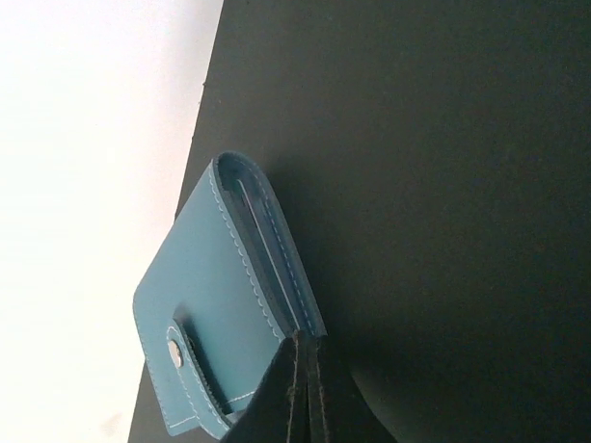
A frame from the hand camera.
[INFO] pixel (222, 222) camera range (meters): 0.108
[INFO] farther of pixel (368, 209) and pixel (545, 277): pixel (368, 209)
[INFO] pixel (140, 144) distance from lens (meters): 0.174
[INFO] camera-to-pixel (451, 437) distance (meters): 0.076
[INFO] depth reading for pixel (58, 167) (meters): 0.162
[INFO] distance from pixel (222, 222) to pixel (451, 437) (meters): 0.076
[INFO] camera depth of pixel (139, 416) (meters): 0.305
